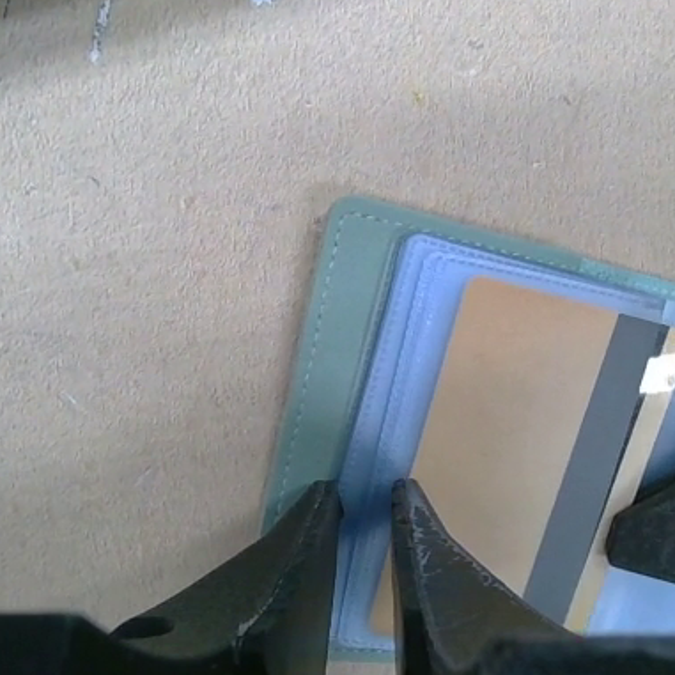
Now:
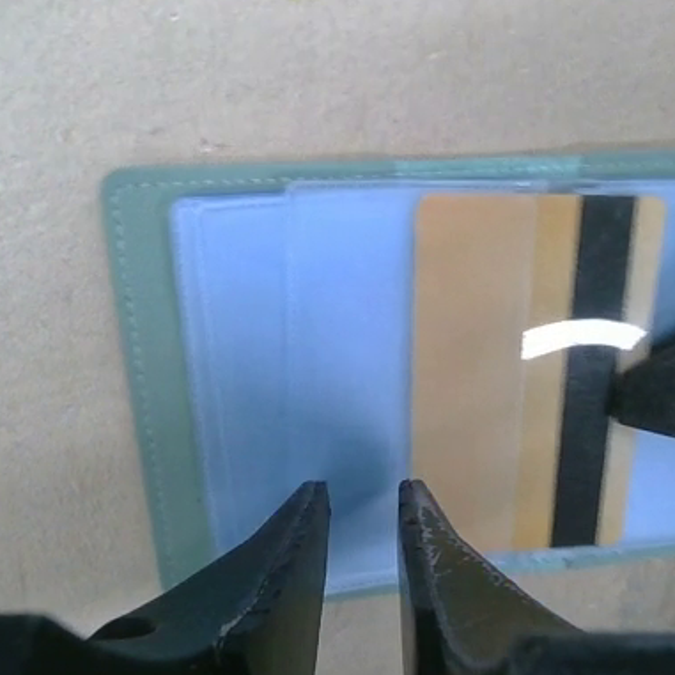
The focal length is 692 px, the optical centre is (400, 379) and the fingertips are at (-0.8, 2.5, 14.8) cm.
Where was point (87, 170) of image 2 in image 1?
[204, 238]
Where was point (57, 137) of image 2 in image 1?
[181, 203]
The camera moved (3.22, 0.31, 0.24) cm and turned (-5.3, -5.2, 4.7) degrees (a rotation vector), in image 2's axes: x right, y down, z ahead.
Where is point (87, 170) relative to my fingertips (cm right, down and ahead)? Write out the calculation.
In image 1: (204, 238)
Lens distortion: small
With the camera's turn undone = (204, 238) rotated by (5.3, 5.2, -4.7) degrees = (253, 188)
Shift in x = 253 − 87 = 166 px
Pixels from centre = 253 − 400 = -147 px
Depth = (focal length × move right − pixels from centre × move ahead) / shift = (692 × 3.22 − (-147) × 0.24) / 166 = (2228.24 − (-35.28)) / 166 = 2263.52 / 166 = 13.6 cm
Right of the camera = (x − centre x) × depth / focal length = (87 − 400) × 13.6 / 692 = -6.2 cm
Down from the camera = (y − centre y) × depth / focal length = (170 − 379) × 13.6 / 692 = -4.1 cm
Offset = (right, down, depth) − fingertips = (-6.2, -4.1, 13.6) − (-0.8, 2.5, 14.8) = (-5.4, -6.6, -1.2) cm
Between the fingers? no
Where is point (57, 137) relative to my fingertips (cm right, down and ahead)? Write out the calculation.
In image 1: (181, 203)
Lens distortion: small
With the camera's turn undone = (181, 203) rotated by (5.3, 5.2, -4.7) degrees = (227, 155)
Shift in x = 227 − 57 = 170 px
Pixels from centre = 227 − 400 = -173 px
Depth = (focal length × move right − pixels from centre × move ahead) / shift = (692 × 3.22 − (-173) × 0.24) / 170 = (2228.24 − (-41.52)) / 170 = 2269.76 / 170 = 13.4 cm
Right of the camera = (x − centre x) × depth / focal length = (57 − 400) × 13.4 / 692 = -6.6 cm
Down from the camera = (y − centre y) × depth / focal length = (137 − 379) × 13.4 / 692 = -4.7 cm
Offset = (right, down, depth) − fingertips = (-6.6, -4.7, 13.4) − (-0.8, 2.5, 14.8) = (-5.8, -7.2, -1.4) cm
Between the fingers? no
